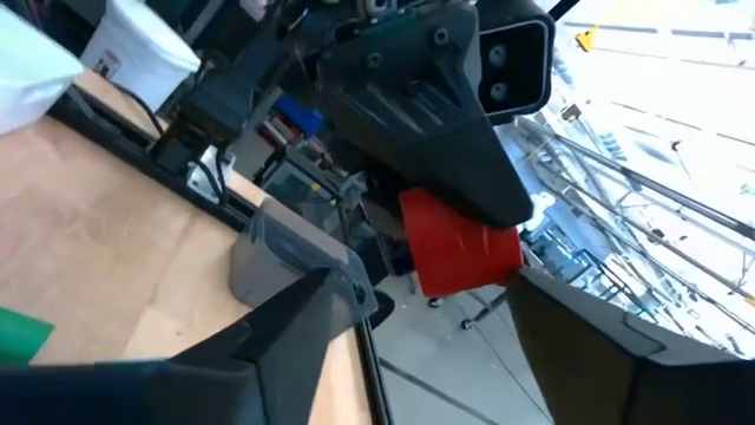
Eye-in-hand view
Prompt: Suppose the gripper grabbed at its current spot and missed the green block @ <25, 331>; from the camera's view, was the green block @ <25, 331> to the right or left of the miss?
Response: Left

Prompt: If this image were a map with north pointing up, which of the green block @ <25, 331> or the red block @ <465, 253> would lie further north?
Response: The red block

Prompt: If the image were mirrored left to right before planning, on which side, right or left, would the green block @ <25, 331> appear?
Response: Right

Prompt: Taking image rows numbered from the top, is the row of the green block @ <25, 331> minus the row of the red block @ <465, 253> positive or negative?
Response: Positive

